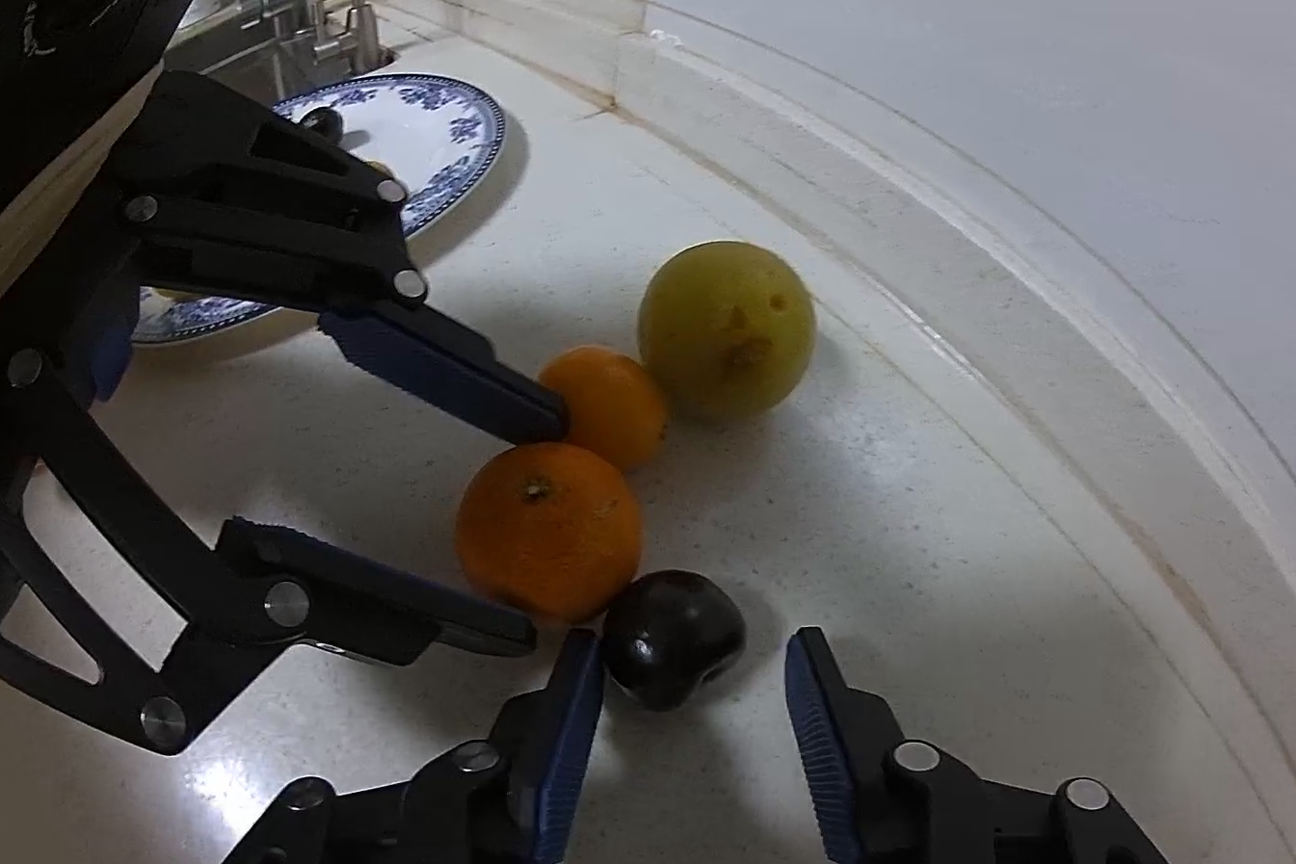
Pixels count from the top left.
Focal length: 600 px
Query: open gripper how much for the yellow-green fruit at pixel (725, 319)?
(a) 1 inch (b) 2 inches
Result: b
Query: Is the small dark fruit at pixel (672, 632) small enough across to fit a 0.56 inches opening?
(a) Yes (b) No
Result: b
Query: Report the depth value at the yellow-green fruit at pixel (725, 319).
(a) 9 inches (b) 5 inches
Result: b
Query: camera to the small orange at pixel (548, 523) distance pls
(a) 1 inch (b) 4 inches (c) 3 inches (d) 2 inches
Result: b
